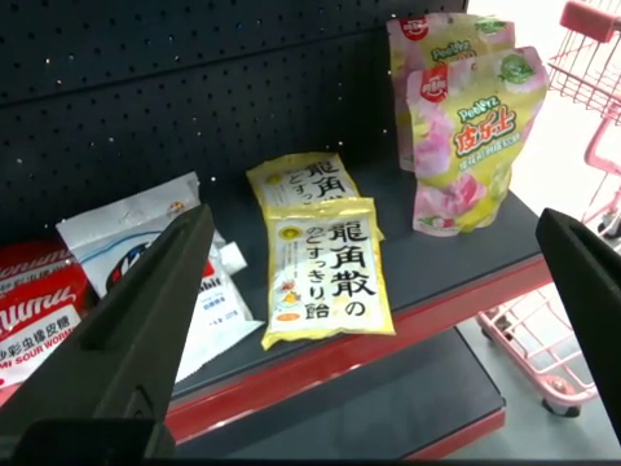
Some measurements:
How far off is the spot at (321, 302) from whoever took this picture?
43.2 cm
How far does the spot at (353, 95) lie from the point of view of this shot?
59.5 cm
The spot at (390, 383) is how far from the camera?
79.3 cm
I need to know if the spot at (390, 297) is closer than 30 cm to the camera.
no
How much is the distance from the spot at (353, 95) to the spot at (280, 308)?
32.8 cm
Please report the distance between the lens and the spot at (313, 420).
76.3 cm
